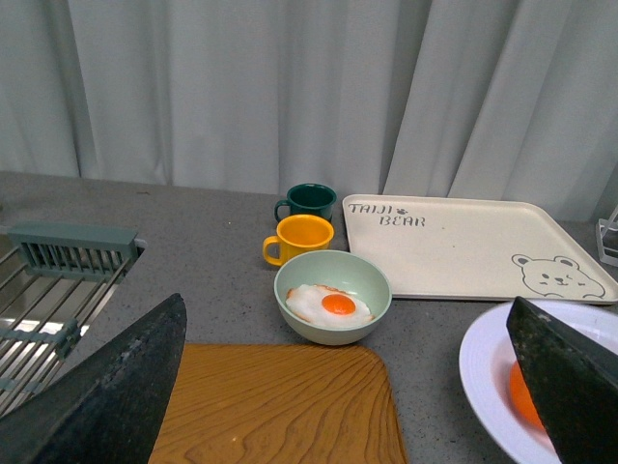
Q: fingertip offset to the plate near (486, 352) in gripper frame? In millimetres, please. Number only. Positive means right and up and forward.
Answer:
[178, -240, 210]
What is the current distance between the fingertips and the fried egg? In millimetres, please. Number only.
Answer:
356
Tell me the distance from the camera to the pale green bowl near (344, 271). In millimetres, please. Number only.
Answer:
492
